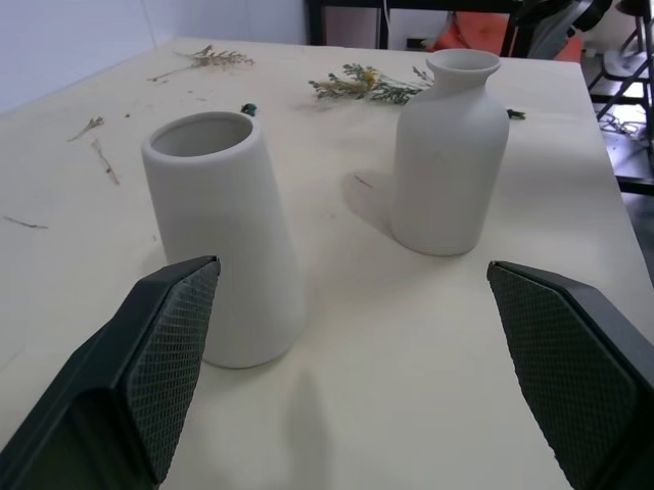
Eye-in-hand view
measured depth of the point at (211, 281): 96 millimeters.
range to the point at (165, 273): 84 millimeters.
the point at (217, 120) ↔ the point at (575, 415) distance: 185 millimeters.
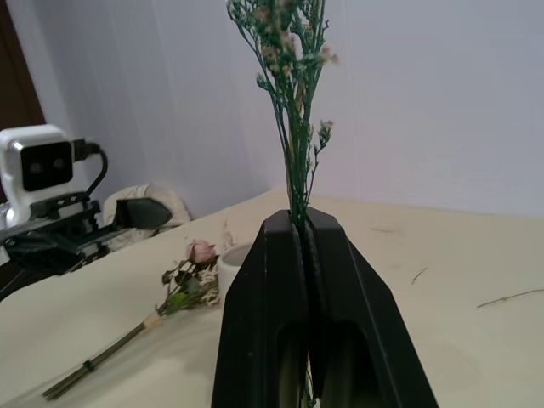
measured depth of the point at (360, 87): 729 millimeters.
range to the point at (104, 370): 375 millimeters.
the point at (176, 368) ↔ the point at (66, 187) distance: 223 millimeters.
